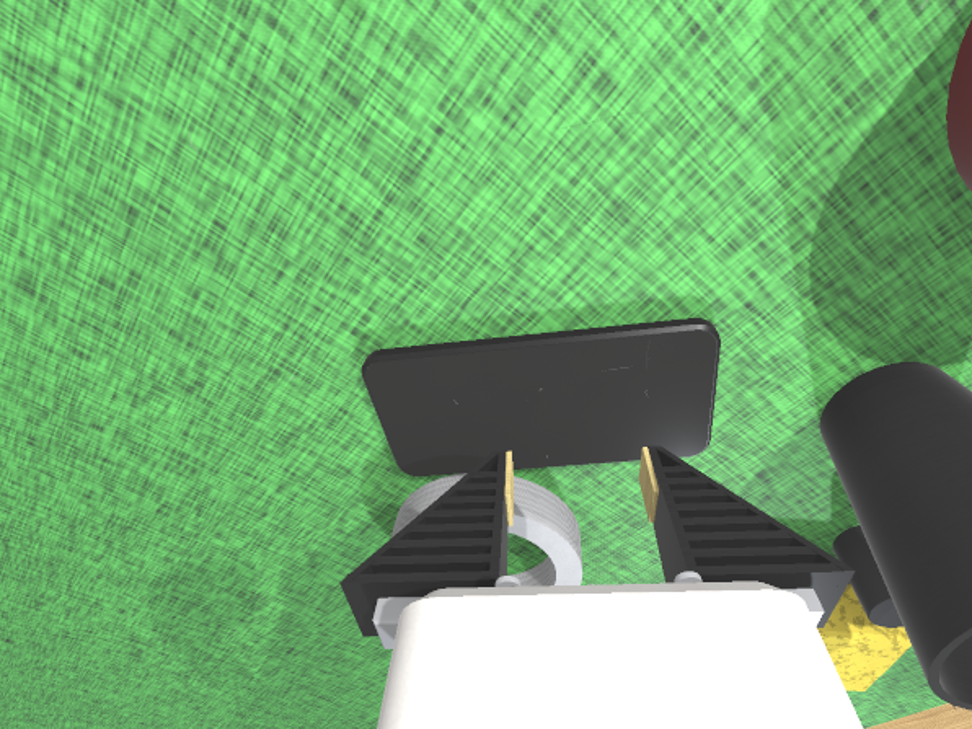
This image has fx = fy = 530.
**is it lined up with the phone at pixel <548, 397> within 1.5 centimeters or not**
no

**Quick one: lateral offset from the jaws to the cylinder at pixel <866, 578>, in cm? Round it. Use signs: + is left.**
-15

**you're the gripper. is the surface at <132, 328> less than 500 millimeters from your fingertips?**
yes

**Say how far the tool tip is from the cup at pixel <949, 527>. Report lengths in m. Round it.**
0.11

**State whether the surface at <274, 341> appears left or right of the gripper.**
left

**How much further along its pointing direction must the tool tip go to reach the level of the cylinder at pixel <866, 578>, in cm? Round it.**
5

